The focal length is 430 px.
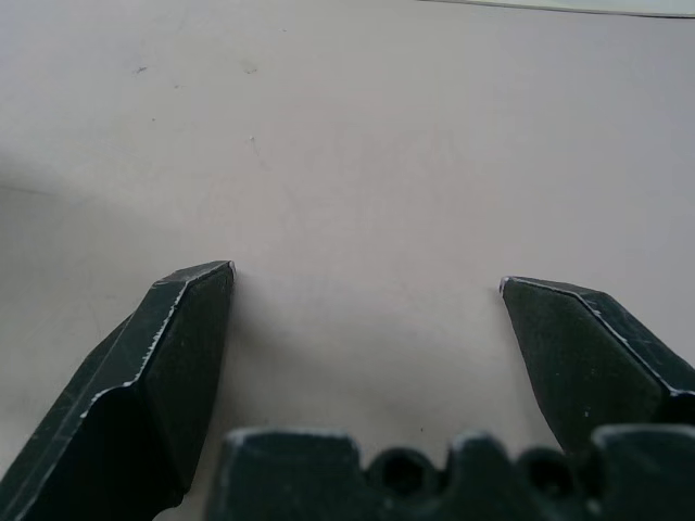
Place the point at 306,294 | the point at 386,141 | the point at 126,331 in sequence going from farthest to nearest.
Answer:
the point at 386,141 > the point at 306,294 > the point at 126,331

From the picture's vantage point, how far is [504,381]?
0.310ft

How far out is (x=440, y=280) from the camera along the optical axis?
10.9 centimetres

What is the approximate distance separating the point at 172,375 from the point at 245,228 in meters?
0.06

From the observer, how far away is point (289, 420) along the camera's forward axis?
0.281 ft

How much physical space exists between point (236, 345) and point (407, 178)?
0.229 feet

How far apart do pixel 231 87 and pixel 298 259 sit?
0.254ft

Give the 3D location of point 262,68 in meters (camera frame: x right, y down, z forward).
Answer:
(-0.029, -0.070, 0.156)

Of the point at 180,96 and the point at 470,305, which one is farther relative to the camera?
the point at 180,96

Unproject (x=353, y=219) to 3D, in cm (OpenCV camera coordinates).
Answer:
(0.3, -1.1, 11.9)

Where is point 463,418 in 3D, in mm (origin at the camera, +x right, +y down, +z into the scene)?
(25, 33, 89)

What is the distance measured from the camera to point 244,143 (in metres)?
0.14

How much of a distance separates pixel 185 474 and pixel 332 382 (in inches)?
1.38

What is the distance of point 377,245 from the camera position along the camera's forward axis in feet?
0.38

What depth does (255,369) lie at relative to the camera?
0.09m

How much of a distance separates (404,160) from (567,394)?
8.2 cm

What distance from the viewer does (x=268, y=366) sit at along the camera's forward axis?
0.09 m

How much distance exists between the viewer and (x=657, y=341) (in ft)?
0.21

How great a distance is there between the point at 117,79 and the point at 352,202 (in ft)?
0.32

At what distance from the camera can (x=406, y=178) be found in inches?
5.06

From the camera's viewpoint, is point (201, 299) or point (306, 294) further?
point (306, 294)

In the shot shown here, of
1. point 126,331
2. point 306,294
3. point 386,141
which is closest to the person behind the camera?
point 126,331

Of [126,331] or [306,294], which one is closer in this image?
[126,331]
